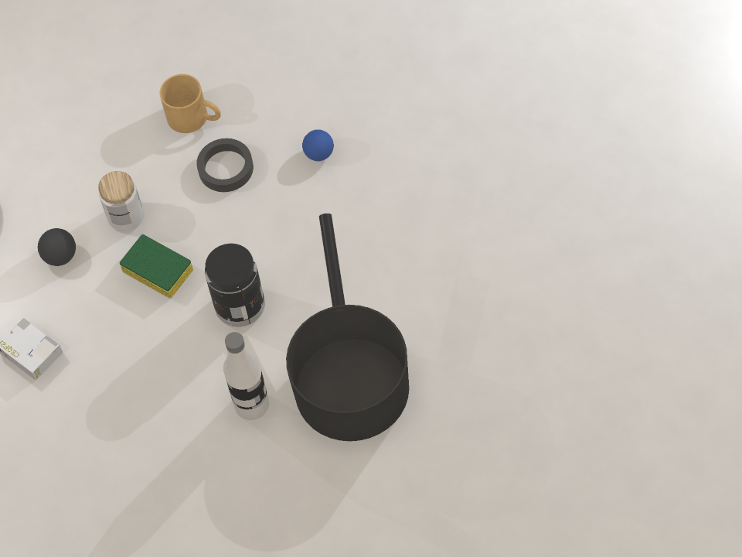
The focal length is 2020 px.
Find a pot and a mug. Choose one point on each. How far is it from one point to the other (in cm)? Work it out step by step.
Pot: pixel (347, 363), depth ~ 344.6 cm
Mug: pixel (185, 104), depth ~ 373.4 cm
Offset across the image ~ 55.5 cm
Depth offset = 373.4 - 344.6 = 28.8 cm
Distance = sqrt(offset across the image**2 + depth offset**2) = sqrt(55.5**2 + 28.8**2) = 62.5 cm
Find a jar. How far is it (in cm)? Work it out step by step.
Pixel: (120, 201)
Opposite edges: (102, 207), (138, 195)
Size in the image = sqrt((138 - 102)**2 + (207 - 195)**2) = 38 px
True size ~ 6.6 cm
Distance from the camera = focal length * true size / size in the image = 2020 * 6.6 / 38 = 350.8 cm
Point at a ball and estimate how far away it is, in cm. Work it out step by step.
Pixel: (318, 145)
Opposite edges: (302, 145), (333, 145)
Size in the image = 333 - 302 = 31 px
True size ~ 5.5 cm
Distance from the camera = focal length * true size / size in the image = 2020 * 5.5 / 31 = 358.4 cm
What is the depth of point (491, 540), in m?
3.273
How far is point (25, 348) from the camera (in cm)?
347.5
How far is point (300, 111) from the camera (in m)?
3.713
